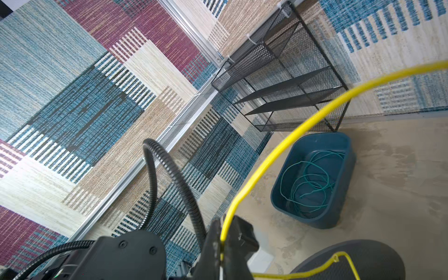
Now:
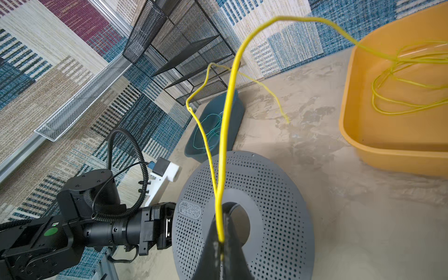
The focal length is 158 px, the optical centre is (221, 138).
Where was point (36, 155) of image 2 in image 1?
[140, 173]
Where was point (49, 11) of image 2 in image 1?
[158, 49]
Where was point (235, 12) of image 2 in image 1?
[361, 38]
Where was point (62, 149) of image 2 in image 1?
[157, 168]
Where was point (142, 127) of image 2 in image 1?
[218, 150]
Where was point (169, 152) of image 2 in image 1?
[240, 175]
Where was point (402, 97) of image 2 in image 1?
out of view
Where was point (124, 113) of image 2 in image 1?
[205, 136]
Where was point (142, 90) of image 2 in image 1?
[221, 113]
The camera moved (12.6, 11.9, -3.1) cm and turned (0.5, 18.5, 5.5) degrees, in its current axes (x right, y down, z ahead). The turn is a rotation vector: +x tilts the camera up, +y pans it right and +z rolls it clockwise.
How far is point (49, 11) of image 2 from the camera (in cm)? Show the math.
Match in image 1: (158, 49)
Lens distortion: small, but non-square pixels can throw off triangulation
Depth by eye ≈ 54.9 cm
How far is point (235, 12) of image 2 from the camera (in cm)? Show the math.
Match in image 1: (361, 38)
Lens distortion: small, but non-square pixels can throw off triangulation
Depth by eye ≈ 47.5 cm
